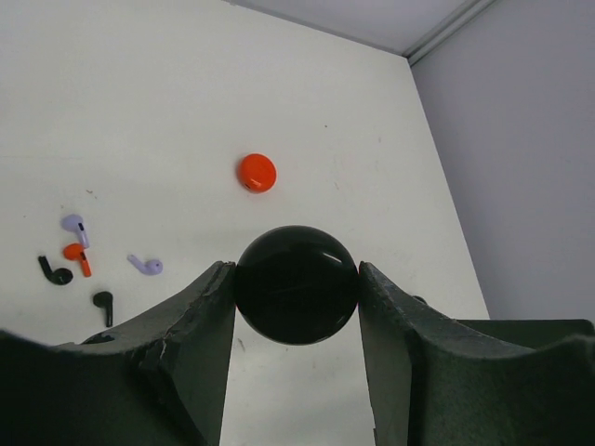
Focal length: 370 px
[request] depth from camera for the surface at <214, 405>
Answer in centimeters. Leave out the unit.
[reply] 11.0
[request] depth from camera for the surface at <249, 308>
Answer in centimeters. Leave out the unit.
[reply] 13.6
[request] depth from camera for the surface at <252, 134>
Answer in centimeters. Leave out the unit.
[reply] 47.7
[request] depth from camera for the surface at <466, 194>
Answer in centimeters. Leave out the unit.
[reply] 71.9
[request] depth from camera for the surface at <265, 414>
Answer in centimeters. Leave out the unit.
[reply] 38.1
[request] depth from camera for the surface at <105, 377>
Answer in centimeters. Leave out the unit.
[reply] 5.2
